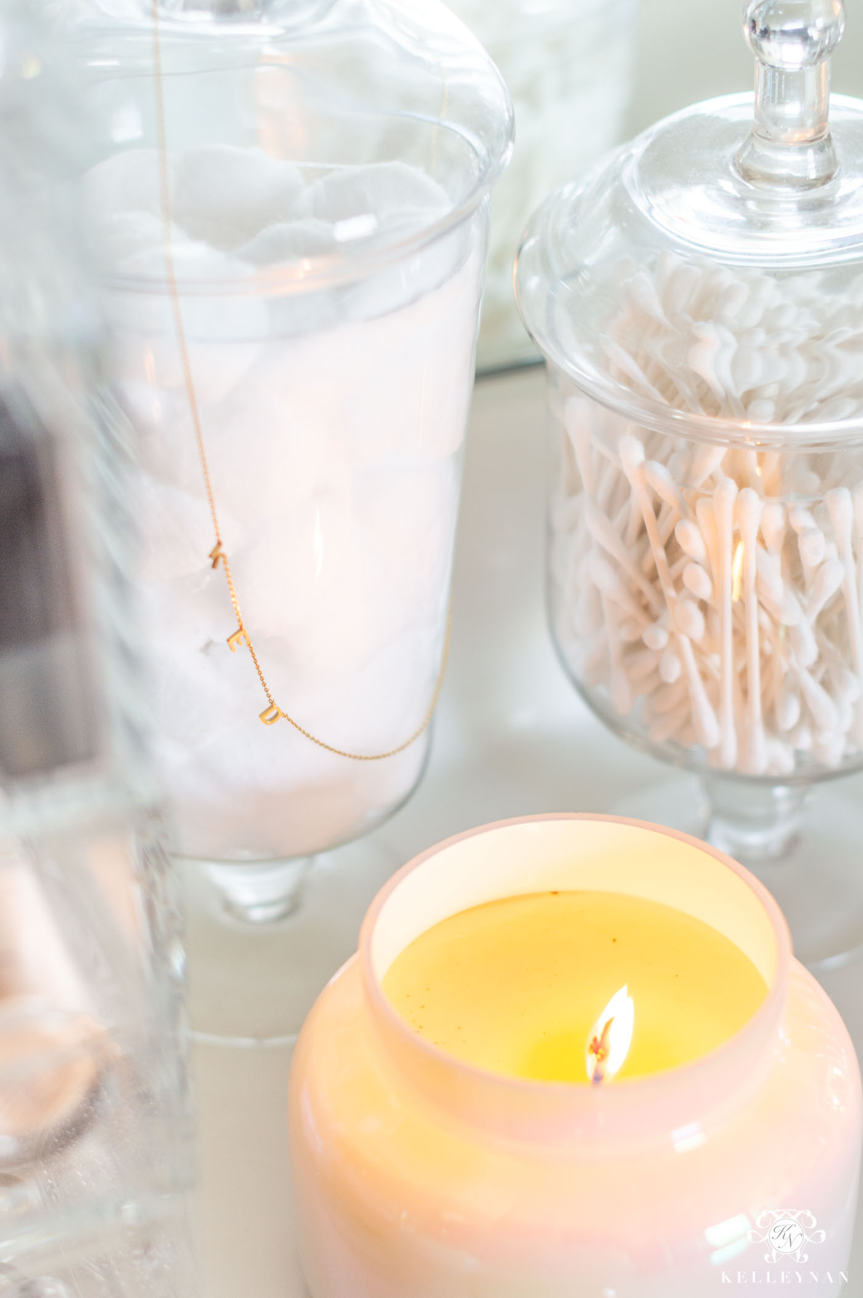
The breadth of the candle jar rim located at (584,1097) is about 0.08 m.
Of the lit candle located at (564,987) and the candle jar rim located at (584,1097), the camera is farther from the lit candle.
Out of the glass jar pedestal base located at (272,937) and the white contents in jar located at (292,479), closest to the camera is the white contents in jar.
